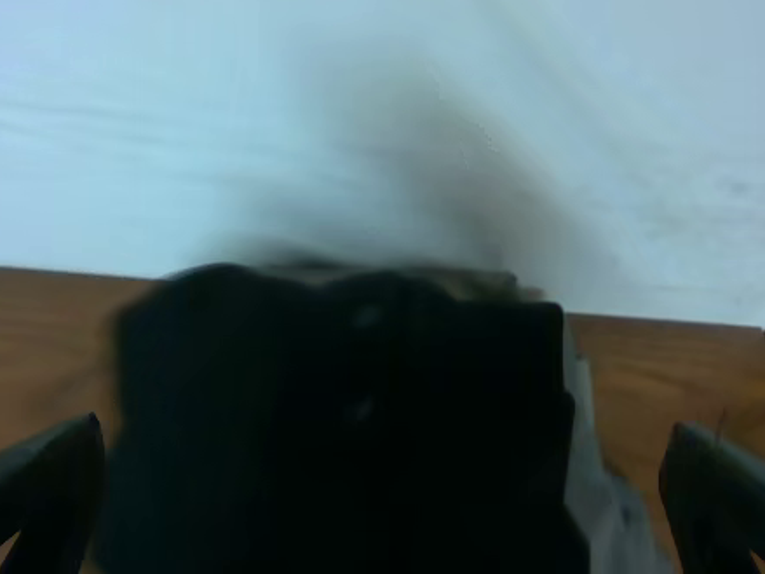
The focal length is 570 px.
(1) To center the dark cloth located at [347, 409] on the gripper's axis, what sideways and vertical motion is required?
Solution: left 0.016 m; down 0.086 m
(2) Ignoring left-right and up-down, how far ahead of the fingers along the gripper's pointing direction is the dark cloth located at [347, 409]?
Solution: approx. 0.119 m
